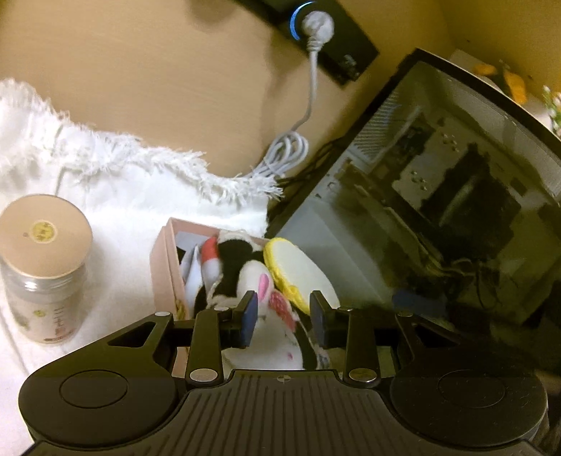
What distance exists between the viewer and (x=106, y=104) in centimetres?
24.2

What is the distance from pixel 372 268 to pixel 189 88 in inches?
13.45

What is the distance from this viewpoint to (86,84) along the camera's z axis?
0.21m

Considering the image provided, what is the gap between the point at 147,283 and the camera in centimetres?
26.6

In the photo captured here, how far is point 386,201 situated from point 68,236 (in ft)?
1.25

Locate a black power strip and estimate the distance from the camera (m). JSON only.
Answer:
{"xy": [344, 44], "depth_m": 0.314}

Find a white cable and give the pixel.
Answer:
(285, 152)

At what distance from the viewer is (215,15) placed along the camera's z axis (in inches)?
9.18

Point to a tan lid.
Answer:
[42,260]

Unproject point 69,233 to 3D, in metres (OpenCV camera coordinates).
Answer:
(-0.136, 0.003, 0.136)

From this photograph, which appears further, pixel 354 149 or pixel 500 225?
pixel 354 149

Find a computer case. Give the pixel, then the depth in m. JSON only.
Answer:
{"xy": [444, 195], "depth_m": 0.287}

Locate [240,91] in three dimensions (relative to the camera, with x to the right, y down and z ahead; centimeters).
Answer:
(-5.3, -18.1, 32.8)

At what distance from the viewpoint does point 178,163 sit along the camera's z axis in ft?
1.09

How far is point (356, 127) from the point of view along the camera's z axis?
358mm

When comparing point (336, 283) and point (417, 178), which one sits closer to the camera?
point (417, 178)

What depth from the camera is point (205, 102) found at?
0.32 metres

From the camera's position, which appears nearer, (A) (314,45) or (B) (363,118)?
(A) (314,45)

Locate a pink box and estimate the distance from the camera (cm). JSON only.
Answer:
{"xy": [162, 267], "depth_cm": 24.8}

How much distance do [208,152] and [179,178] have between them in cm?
5.9

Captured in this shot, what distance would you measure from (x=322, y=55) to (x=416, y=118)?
159mm

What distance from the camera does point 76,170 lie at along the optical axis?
23.0 cm
